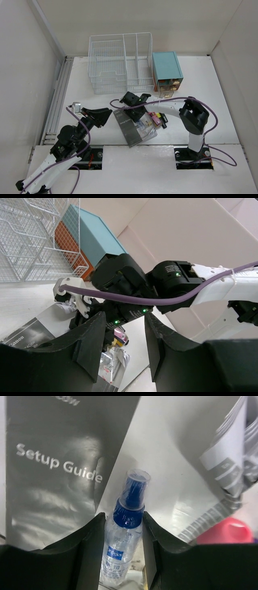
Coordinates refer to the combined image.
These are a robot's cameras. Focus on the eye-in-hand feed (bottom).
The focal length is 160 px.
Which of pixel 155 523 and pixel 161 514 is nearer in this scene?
pixel 155 523

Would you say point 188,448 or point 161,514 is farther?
point 161,514

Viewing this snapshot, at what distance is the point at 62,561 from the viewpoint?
5.2 centimetres

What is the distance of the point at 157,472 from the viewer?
0.425 ft

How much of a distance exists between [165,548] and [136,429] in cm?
8.3

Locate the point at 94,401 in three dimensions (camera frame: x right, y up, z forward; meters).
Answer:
(-0.023, 0.061, 0.107)

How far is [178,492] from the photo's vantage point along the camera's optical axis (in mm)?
136

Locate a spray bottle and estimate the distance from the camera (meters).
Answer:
[121,548], 0.135 meters

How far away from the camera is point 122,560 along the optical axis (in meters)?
0.14

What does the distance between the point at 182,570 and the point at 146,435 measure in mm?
94

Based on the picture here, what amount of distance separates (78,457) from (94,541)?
0.228 feet

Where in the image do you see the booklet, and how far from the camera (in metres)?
[51, 489], 0.147 metres

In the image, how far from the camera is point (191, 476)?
4.83 inches

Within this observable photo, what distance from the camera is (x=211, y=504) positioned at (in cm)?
12.5

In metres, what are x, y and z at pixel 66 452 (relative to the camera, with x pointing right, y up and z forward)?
(-0.050, 0.032, 0.127)

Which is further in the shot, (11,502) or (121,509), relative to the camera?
(11,502)

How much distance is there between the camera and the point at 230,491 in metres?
0.10

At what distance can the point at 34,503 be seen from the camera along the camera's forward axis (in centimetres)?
15.6

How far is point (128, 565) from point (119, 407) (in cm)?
13.7
